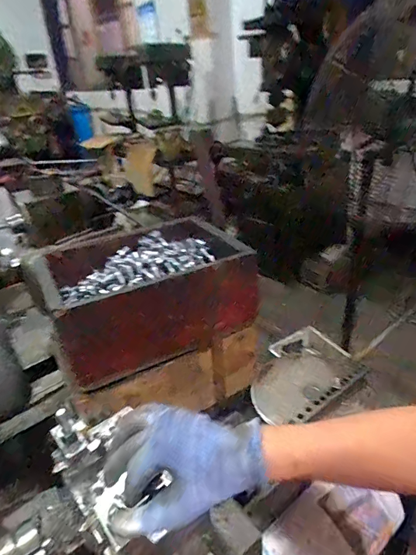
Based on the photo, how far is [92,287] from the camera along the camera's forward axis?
2.350 ft

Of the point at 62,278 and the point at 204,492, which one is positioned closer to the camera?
the point at 204,492

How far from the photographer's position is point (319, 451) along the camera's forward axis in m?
0.344

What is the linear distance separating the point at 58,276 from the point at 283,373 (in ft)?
1.527

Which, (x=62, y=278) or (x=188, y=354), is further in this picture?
(x=62, y=278)

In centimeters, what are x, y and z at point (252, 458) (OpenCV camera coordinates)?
(3.7, 15.3, 32.5)

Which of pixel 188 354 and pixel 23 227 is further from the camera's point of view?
pixel 23 227

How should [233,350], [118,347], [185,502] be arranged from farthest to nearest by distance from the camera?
[233,350] > [118,347] > [185,502]

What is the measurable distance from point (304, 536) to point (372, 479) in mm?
259

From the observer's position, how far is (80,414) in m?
0.601

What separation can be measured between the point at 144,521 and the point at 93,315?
15.67 inches

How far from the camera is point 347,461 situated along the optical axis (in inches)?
13.55

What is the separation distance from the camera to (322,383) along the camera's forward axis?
0.622 metres

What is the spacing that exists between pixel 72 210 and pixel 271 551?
1143mm

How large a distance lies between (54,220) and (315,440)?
114.1 centimetres

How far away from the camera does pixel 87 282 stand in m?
0.731

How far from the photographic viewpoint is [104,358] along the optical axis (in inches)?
26.13

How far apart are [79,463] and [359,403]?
399 millimetres

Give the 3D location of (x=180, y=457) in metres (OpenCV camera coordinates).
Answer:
(-0.022, 0.146, 0.311)

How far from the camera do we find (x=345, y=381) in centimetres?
61.1

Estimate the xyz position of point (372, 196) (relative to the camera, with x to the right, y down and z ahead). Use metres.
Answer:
(0.245, -0.121, 0.574)

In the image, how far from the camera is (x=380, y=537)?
1.834 feet

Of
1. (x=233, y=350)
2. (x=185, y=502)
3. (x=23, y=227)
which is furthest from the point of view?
(x=23, y=227)
